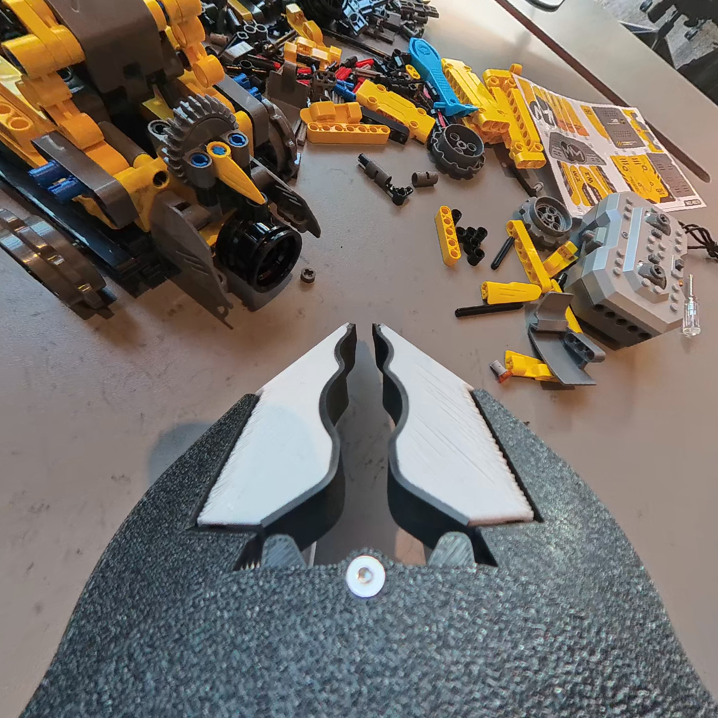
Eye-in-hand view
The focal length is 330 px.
Identify the one closer to the camera: the grey battery box @ 634,265 or the sticker sheet @ 596,145.
Answer:
grey battery box
Please tell me whether the surface at 698,324 or the surface at 417,554 is farther from the camera.
Answer:
surface at 698,324
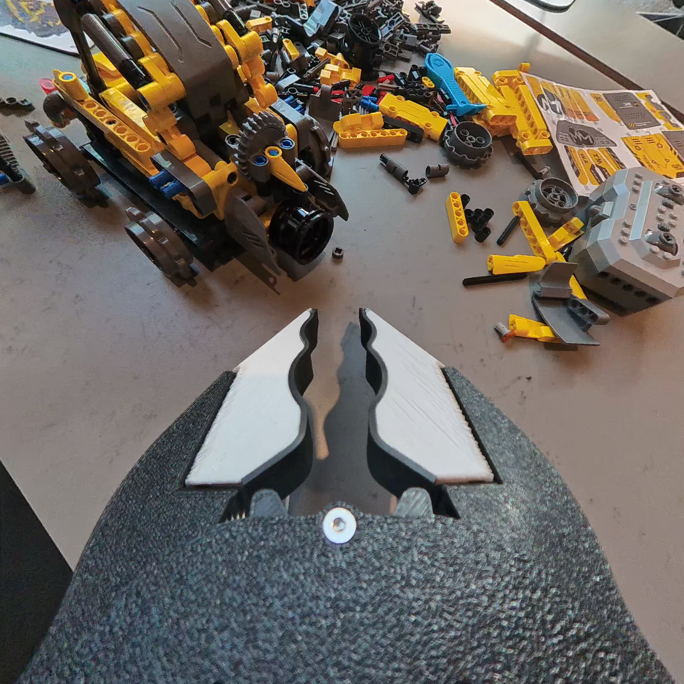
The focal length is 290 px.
Identify the one closer to the camera: the surface at 138,3 or the grey studded hub block @ 636,237.
Answer:
surface at 138,3
Please tell me whether the surface at 130,460 or the tiny dark bush @ 337,253 is farther from the camera.
Answer:
tiny dark bush @ 337,253
